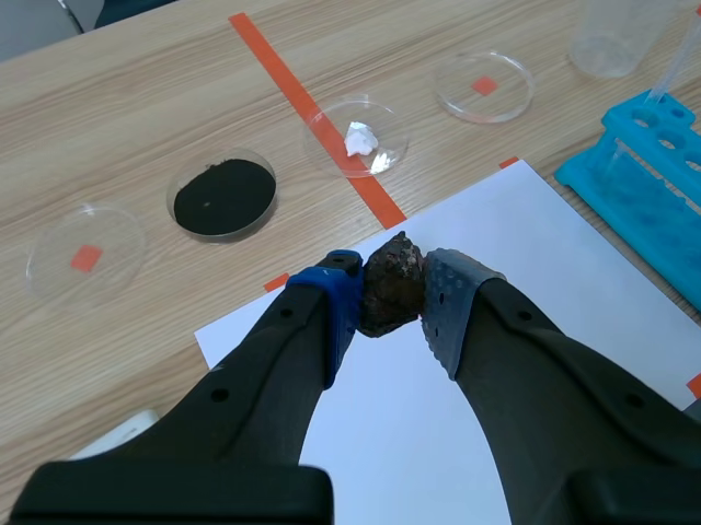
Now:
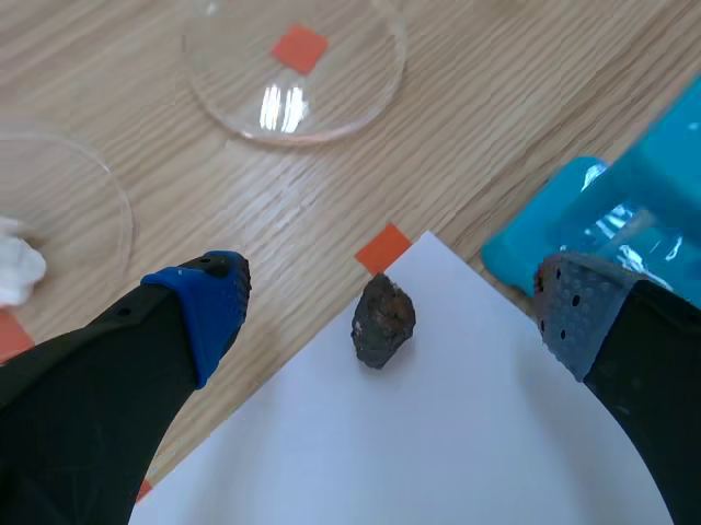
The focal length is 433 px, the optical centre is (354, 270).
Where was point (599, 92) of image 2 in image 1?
hidden
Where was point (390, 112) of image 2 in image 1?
[522, 115]
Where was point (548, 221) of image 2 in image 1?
[585, 160]
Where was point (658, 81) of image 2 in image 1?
hidden
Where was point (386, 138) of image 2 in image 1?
[518, 125]
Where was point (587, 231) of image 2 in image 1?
[600, 162]
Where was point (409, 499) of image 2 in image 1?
[508, 245]
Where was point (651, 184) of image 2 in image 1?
[609, 121]
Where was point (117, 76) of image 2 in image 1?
[404, 85]
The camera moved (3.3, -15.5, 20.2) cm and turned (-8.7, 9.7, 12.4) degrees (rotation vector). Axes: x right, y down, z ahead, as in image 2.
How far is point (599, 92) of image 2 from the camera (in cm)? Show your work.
In image 1: hidden, so can't triangulate
Depth by eye ≈ 18.2 cm
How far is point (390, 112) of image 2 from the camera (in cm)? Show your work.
In image 1: (522, 115)
Lens distortion: small
Without the rotation = (522, 115) rotated by (8.7, -9.7, -12.4) degrees = (407, 19)
Parallax in y = 19 − 112 = -93 px
Pixels from centre = 19 − 270 = -251 px
Depth = (focal length × move down − pixels from centre × move ahead) ÷ parallax = (433 × (-15.5) − (-251) × 20.2) ÷ (-93) = (-6711.5 − (-5070.2)) ÷ (-93) = -1641.3 ÷ (-93) = 17.6 cm
